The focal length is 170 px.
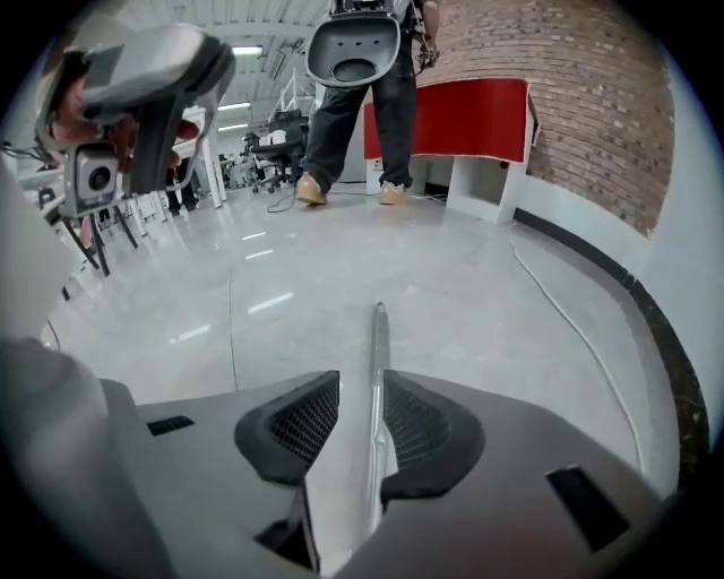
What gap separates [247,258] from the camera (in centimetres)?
35.2

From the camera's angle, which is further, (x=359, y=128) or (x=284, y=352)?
(x=359, y=128)

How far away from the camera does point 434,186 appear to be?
1.354m

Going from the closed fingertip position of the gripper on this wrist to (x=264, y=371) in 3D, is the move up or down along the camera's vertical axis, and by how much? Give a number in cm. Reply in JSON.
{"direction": "down", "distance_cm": 4.0}

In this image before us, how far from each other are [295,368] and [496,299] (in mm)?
331

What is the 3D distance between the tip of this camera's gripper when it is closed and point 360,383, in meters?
0.064

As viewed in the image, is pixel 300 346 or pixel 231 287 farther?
pixel 231 287

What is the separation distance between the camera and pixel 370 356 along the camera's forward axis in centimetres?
17.6

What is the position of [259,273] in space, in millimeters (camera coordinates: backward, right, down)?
(-304, -192, -20)

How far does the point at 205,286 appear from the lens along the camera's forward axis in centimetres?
26.6

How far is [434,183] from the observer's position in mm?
1343

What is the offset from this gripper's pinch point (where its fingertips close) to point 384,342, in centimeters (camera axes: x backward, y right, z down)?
(-8.3, 3.6, 1.5)

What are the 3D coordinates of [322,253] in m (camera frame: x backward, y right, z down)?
(-0.366, -0.078, -0.065)

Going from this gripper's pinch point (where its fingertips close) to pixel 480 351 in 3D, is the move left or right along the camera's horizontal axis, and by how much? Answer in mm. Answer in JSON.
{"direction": "right", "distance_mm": 157}

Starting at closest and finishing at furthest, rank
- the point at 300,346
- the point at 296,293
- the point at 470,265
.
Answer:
the point at 300,346
the point at 296,293
the point at 470,265

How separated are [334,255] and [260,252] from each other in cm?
18.4

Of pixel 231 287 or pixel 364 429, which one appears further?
pixel 231 287

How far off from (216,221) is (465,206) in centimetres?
133.3

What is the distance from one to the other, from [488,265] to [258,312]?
0.485 m

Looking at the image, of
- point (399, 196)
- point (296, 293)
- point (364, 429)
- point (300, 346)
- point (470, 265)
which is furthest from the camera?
point (399, 196)

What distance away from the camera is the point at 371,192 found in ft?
3.876

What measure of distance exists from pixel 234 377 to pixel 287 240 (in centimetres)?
36.6

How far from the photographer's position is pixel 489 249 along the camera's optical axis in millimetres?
436

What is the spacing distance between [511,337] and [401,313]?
0.169 m

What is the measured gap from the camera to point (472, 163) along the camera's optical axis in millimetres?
800

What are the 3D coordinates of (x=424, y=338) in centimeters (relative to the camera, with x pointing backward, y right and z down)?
(-19.5, 8.1, 6.7)

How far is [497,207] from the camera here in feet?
2.249
